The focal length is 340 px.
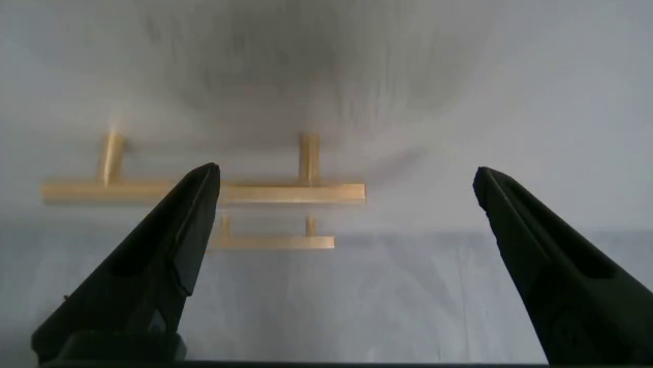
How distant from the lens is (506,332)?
0.543 meters

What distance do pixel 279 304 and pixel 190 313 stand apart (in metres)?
0.146

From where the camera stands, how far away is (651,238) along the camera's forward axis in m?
0.575

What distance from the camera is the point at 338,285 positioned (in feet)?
1.835

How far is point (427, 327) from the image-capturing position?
0.544 meters

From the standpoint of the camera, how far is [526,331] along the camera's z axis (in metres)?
0.542

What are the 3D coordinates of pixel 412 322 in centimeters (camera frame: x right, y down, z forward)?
(13.9, 22.3, 54.5)

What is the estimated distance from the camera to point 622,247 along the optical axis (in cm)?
57.2

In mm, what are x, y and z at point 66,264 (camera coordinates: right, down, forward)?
(-444, 137, 571)

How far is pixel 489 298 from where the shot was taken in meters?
0.555

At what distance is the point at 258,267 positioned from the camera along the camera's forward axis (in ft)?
1.864

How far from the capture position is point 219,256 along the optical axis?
569 mm

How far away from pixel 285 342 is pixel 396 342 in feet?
0.576

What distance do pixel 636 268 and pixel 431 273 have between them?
0.341 metres

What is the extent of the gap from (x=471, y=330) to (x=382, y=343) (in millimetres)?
145

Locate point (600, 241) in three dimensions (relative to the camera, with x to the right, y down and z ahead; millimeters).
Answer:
(460, 96, 565)

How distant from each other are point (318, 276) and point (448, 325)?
0.733 ft

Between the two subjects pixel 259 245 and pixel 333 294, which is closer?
pixel 259 245

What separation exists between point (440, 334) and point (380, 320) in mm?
98

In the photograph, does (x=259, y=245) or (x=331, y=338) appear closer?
(x=259, y=245)
